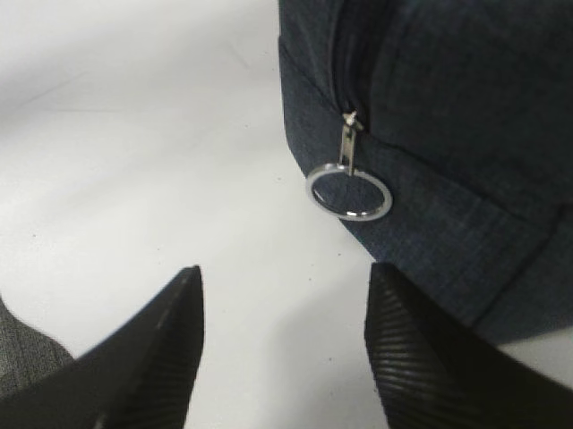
[request] Give the depth of the surface at [210, 238] relative to the camera.
a. 10.8 cm b. 21.2 cm
[reply] b
[request] Give the depth of the surface at [96, 382] relative to the camera.
a. 3.5 cm b. 6.8 cm c. 1.8 cm d. 0.9 cm
[reply] b
[request] Give the depth of the surface at [512, 277] relative to the camera.
a. 24.4 cm b. 12.3 cm
[reply] b
[request] Give the depth of the surface at [470, 177] relative to the camera.
a. 5.2 cm b. 11.1 cm
[reply] b
[request] Give the depth of the surface at [25, 308] relative to the camera.
a. 20.7 cm b. 29.9 cm c. 43.0 cm d. 61.9 cm
[reply] a
[request] Give the depth of the surface at [298, 19] relative to the camera.
a. 6.6 cm b. 11.6 cm
[reply] b
[request] What's the camera's distance to the surface at [392, 410]?
a. 15.7 cm b. 6.4 cm c. 24.5 cm d. 10.0 cm
[reply] d
